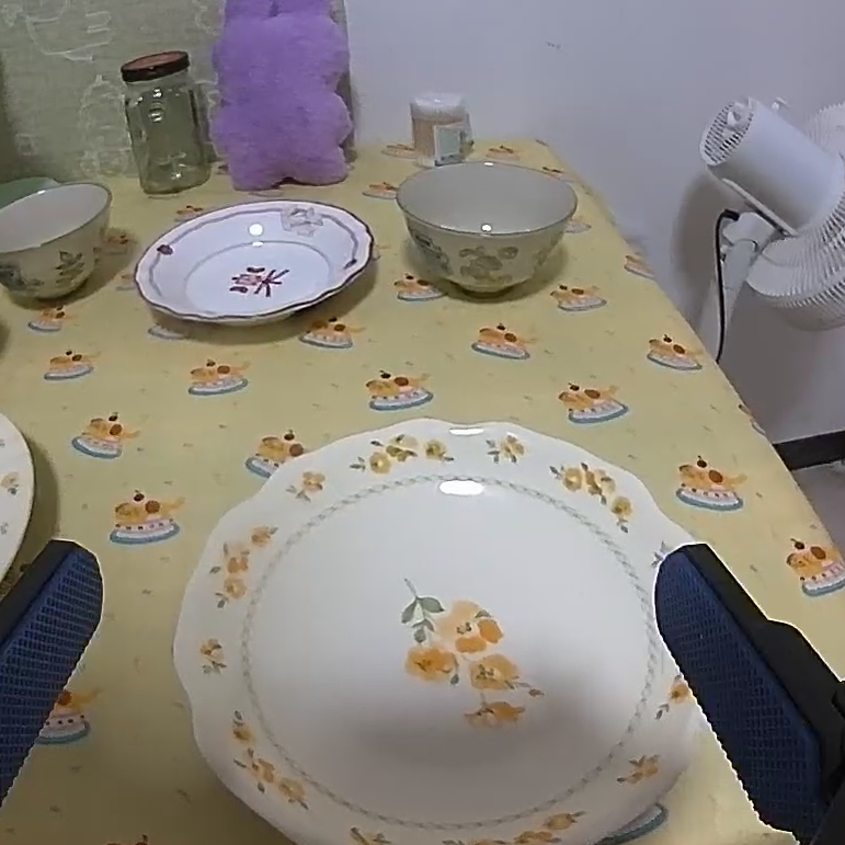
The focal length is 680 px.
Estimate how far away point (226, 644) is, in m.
0.250
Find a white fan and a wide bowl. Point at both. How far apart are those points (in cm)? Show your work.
White fan: pixel (834, 191), depth ≈ 59.9 cm
Wide bowl: pixel (500, 236), depth ≈ 41.5 cm
Difference across the image ≈ 43.6 cm
Depth difference = 59.9 − 41.5 = 18.4 cm
Total distance = √(difference across the image² + depth difference²) = √(43.6² + 18.4²) = 47.3 cm
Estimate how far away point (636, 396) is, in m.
0.389
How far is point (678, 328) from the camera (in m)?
0.444
